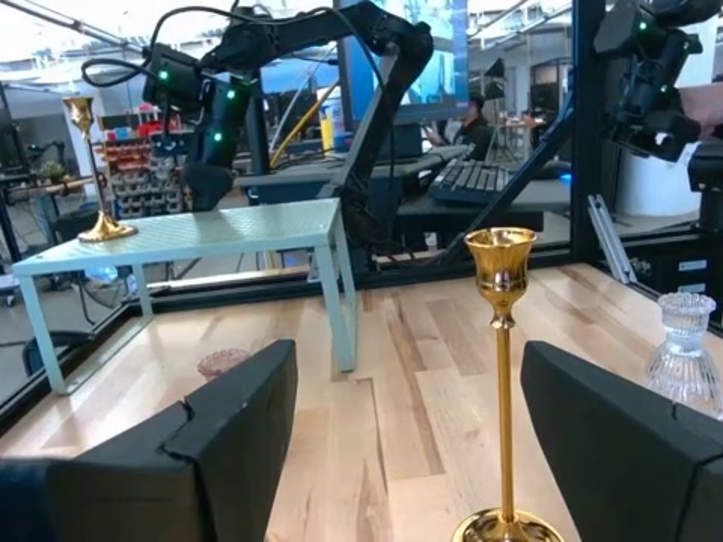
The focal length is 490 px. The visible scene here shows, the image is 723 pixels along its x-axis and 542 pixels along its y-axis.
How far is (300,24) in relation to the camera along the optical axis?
64.1 centimetres

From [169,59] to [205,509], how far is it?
2.130 feet

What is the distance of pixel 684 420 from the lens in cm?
6.7

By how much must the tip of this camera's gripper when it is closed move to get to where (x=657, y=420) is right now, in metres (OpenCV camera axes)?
(0.030, 0.001, -0.042)

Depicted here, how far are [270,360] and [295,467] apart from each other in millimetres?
354

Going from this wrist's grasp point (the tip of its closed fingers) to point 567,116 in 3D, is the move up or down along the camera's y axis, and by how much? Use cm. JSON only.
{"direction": "up", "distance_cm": 25.3}

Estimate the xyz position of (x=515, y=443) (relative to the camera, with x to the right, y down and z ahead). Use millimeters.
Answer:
(128, 143, 400)

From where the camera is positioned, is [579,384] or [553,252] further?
[553,252]

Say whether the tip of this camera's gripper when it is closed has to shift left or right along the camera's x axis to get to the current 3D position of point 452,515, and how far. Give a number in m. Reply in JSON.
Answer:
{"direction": "right", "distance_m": 0.053}

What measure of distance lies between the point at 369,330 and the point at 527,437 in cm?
28.2

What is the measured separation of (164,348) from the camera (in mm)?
654

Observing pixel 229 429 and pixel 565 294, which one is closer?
pixel 229 429

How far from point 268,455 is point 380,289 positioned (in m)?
0.702

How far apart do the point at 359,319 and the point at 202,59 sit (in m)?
0.397

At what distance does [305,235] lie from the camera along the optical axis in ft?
1.633

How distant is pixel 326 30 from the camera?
652mm

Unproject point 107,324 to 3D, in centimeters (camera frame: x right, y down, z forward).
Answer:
(-37.5, 7.9, 72.2)

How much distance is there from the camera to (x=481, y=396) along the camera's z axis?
1.576 feet

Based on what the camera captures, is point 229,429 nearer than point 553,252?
Yes

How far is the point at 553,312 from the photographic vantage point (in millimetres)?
625

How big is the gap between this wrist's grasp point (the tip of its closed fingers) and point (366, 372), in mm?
448

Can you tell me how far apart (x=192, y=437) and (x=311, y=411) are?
1.448ft

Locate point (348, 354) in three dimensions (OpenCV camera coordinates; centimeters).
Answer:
(-1.4, 9.4, 54.7)

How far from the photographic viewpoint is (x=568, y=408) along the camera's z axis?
85mm

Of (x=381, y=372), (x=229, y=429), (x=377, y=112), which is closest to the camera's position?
(x=229, y=429)

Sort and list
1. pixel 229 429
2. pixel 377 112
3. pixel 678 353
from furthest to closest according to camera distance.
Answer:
1. pixel 377 112
2. pixel 678 353
3. pixel 229 429

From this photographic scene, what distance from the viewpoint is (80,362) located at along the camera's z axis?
641 mm
